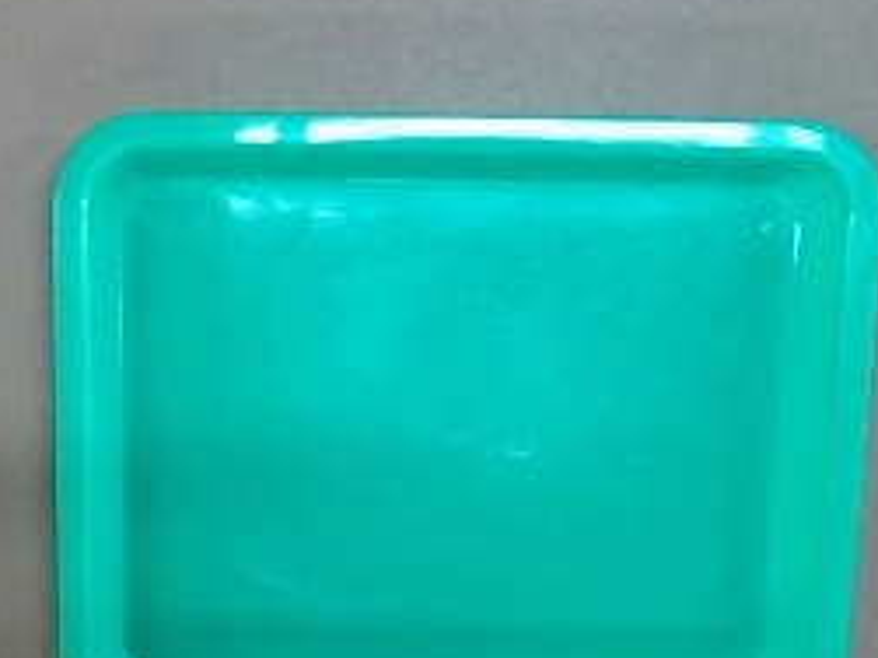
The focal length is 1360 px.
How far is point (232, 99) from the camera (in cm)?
55.9
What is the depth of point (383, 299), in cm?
57.2
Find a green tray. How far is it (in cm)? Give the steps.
Position in the image: (466, 418)
Endpoints: (57, 428), (862, 440)
Span in pixels = √((862 - 57)² + (440 - 428)²) = 805 px
True span ≈ 33.0 cm
Distance = focal length × true span / span in pixels = 1360 × 33.0 / 805 = 55.8 cm
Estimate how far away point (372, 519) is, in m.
0.588
